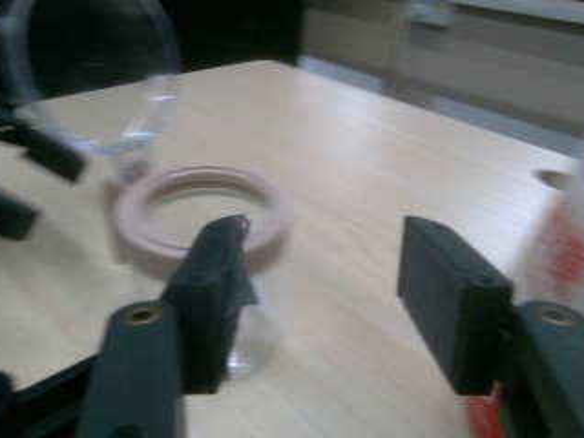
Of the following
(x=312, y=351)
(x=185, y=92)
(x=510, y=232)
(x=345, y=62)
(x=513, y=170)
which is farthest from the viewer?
(x=345, y=62)

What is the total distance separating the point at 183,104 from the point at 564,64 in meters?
1.24

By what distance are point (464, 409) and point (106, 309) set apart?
21.7 centimetres

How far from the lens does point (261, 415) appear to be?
0.656 feet

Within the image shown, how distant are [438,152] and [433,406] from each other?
1.101 ft

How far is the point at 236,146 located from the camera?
0.45 metres

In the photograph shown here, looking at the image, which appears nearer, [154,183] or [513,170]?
[154,183]

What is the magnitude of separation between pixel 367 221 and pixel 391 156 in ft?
0.47

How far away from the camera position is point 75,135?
194 mm

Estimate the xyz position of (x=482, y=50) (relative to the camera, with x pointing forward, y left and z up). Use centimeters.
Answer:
(141.7, -68.0, 60.3)

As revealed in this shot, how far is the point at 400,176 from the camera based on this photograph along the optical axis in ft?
1.38

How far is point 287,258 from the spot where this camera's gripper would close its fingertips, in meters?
0.19

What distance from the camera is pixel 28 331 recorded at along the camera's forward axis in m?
0.23

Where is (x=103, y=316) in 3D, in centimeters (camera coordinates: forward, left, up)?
(24.4, 11.8, -6.1)

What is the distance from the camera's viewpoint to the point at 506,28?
4.364ft

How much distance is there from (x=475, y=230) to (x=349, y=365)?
0.622 ft

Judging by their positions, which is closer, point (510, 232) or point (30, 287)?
point (30, 287)

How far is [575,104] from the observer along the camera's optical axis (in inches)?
48.78

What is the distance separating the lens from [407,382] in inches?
8.69

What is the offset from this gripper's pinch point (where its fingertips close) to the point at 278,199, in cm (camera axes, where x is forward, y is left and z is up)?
(7.9, 1.4, 1.6)

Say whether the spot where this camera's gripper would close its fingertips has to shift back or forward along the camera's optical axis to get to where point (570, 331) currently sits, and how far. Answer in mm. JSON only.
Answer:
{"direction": "back", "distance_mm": 49}

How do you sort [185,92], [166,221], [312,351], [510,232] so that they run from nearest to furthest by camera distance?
[166,221], [312,351], [510,232], [185,92]

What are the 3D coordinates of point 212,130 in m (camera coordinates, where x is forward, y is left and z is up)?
(0.485, 0.097, 0.108)

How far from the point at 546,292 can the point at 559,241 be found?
0.066 feet

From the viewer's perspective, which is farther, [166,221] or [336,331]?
[336,331]

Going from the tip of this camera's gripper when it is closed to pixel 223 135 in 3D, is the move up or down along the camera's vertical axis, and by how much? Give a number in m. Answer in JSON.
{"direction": "up", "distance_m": 0.106}

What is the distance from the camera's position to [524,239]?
34.0cm
